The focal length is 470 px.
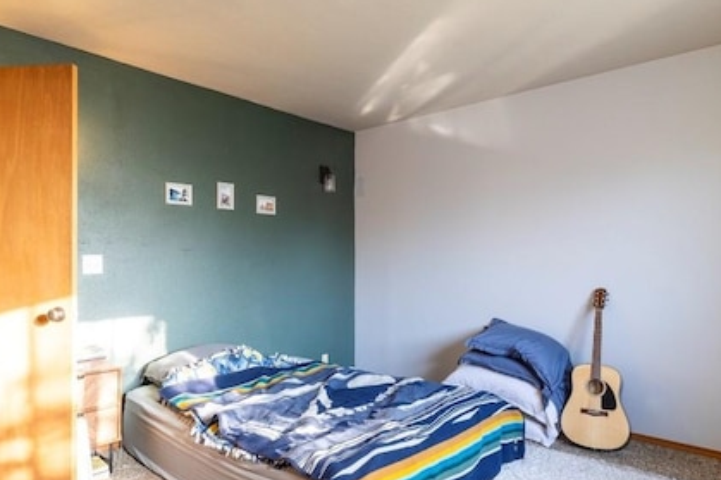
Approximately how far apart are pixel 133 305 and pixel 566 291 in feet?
9.63

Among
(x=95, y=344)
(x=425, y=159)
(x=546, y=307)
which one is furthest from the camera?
(x=425, y=159)

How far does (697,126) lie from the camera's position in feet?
9.35

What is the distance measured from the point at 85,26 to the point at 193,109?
913 millimetres

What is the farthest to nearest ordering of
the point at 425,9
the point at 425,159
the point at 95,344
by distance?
1. the point at 425,159
2. the point at 95,344
3. the point at 425,9

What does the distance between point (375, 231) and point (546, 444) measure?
2.31 m

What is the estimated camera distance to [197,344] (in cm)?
333

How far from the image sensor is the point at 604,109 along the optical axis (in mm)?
3182

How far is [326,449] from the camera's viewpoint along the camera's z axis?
1.90m

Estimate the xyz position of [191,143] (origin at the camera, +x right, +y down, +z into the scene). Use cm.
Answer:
(-119, -68, 332)

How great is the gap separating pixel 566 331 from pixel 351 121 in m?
2.49

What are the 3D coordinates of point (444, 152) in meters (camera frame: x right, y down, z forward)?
(0.71, -0.74, 4.00)

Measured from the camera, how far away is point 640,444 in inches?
117

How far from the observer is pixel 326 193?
4.35m

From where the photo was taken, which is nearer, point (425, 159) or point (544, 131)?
point (544, 131)

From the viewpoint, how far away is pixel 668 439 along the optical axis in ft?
9.67

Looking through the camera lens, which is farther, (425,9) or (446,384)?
(446,384)

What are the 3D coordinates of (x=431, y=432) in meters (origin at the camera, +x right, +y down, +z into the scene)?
(0.32, 0.88, 2.12)

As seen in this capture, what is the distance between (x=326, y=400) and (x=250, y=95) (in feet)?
7.62

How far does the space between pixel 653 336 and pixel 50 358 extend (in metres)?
3.37

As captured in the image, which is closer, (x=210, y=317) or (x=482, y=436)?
(x=482, y=436)

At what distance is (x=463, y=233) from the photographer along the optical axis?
3877 mm

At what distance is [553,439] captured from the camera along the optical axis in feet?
9.48
